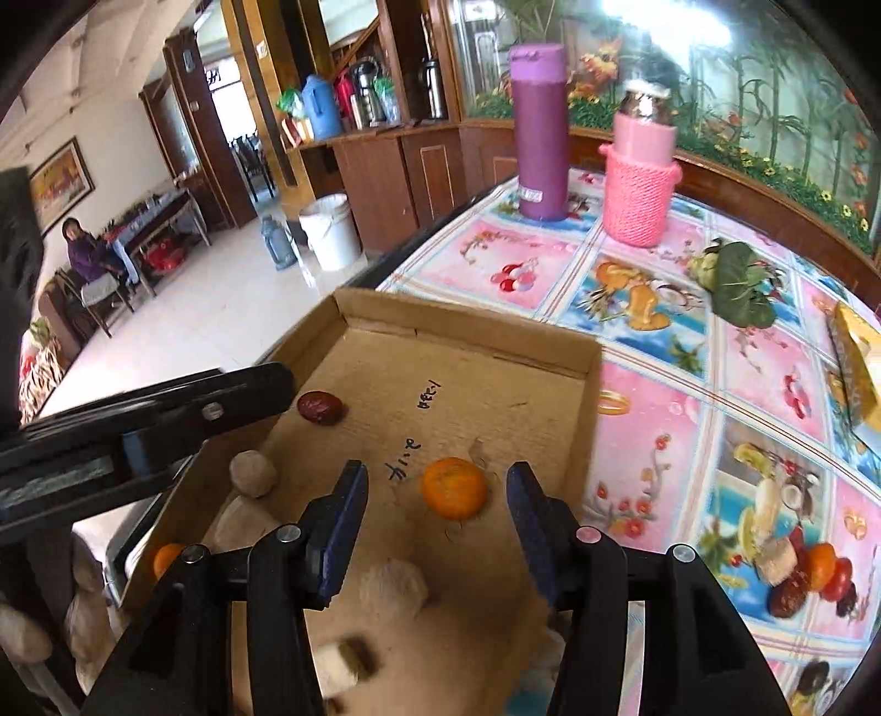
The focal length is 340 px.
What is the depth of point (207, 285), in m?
2.14
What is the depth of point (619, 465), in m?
0.17
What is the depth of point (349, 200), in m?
1.49
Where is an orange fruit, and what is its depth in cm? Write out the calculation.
Pixel: (454, 483)
Opposite edges: (421, 489), (487, 489)
Apparent size = 487 - 421 = 66 px
Physical size: about 3.2 cm
Distance = focal length * physical size / apparent size = 340 * 3.2 / 66 = 16.5 cm
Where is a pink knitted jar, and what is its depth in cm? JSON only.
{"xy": [637, 190], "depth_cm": 25.4}
